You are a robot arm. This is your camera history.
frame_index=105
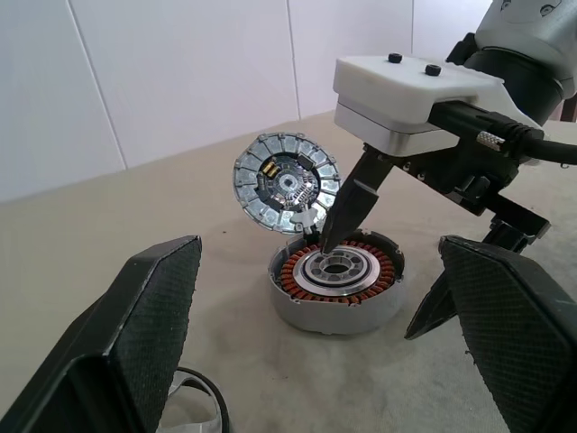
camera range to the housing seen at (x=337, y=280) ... 22.7 centimeters.
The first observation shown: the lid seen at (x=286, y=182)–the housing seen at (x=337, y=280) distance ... 7.5 centimeters.
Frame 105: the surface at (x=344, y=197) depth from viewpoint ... 22.3 centimeters.
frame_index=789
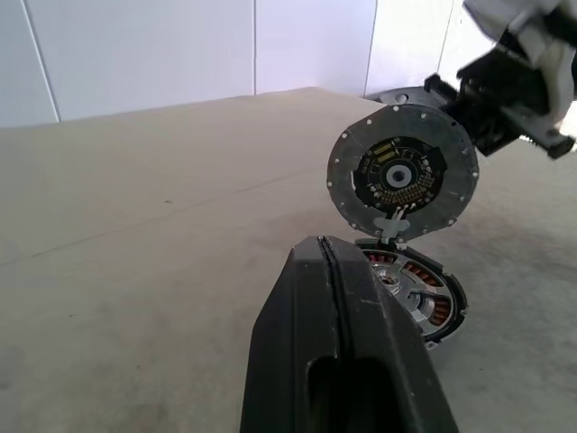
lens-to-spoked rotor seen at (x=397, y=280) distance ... 18.9 centimeters.
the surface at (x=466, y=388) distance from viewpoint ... 17.6 centimeters.
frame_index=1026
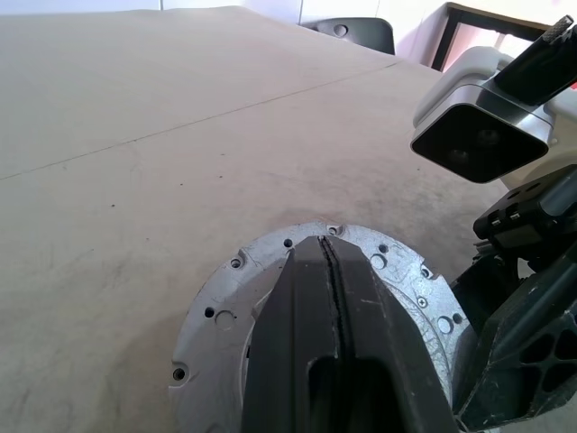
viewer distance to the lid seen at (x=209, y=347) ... 9.5 centimeters.
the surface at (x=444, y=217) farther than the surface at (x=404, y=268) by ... 11.6 centimeters.
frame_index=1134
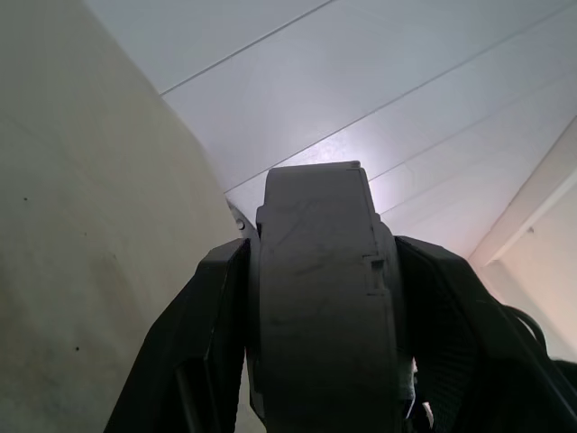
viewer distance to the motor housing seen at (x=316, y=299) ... 7.7 centimeters.
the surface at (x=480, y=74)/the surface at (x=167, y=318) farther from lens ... The surface at (x=480, y=74).
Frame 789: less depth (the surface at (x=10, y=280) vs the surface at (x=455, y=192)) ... The surface at (x=455, y=192).
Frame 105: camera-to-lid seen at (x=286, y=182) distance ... 24.6 centimeters.
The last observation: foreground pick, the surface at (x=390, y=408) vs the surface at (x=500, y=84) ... The surface at (x=390, y=408).
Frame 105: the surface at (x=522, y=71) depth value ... 15.9 centimeters.
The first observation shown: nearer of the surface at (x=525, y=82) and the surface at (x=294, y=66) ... The surface at (x=525, y=82).
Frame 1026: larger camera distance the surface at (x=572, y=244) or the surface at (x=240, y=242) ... The surface at (x=240, y=242).
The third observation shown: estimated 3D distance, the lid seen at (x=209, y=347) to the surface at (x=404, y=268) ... 6.6 centimeters.
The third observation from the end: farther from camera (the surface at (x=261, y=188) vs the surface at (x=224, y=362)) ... The surface at (x=261, y=188).
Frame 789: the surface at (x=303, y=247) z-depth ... 8.5 centimeters.
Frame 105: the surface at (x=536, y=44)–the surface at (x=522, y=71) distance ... 1.2 centimeters.
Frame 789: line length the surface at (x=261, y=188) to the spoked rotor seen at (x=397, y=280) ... 20.7 centimeters.
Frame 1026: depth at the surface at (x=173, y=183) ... 21.8 centimeters.
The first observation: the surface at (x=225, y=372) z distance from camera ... 20.1 centimeters.
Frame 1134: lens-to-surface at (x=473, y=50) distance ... 81.2 centimeters.
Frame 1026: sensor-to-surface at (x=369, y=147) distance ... 29.0 centimeters.
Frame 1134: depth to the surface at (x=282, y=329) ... 7.5 centimeters.
